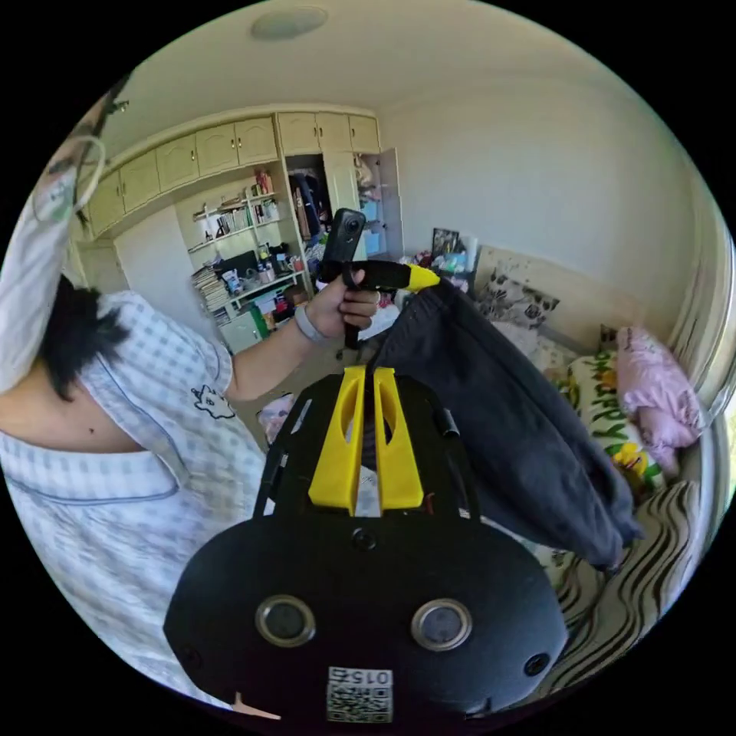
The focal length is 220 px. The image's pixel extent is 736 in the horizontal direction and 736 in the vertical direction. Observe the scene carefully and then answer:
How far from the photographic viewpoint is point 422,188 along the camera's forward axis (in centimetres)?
165.1

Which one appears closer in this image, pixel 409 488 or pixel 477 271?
pixel 409 488

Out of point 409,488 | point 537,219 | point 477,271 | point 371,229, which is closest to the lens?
point 409,488

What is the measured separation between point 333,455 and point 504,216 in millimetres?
2015

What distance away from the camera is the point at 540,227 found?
3.389 ft

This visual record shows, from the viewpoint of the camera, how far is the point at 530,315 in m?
1.220

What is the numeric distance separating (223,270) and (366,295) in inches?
102.44

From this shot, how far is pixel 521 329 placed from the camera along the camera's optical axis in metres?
1.279

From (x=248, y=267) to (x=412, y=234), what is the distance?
1.902 metres

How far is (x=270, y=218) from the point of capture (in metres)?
1.990

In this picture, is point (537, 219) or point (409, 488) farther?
point (537, 219)

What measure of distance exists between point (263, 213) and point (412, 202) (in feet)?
5.473

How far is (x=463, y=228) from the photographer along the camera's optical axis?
5.167 ft

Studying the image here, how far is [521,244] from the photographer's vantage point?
122.7cm

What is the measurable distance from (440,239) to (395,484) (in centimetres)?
234.0

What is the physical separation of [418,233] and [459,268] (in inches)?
28.77

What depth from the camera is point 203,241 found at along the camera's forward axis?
1.726m

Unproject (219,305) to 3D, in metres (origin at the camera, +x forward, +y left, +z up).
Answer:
(1.848, 1.508, 0.722)

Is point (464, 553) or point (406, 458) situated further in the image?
point (406, 458)

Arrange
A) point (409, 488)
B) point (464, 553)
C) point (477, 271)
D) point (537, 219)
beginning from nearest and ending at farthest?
point (464, 553) → point (409, 488) → point (537, 219) → point (477, 271)

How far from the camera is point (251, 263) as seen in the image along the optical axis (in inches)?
83.38

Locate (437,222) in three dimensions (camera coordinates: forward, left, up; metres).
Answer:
(1.763, -0.680, 1.505)

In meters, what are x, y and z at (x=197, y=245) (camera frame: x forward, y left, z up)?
(1.712, 1.897, 1.453)
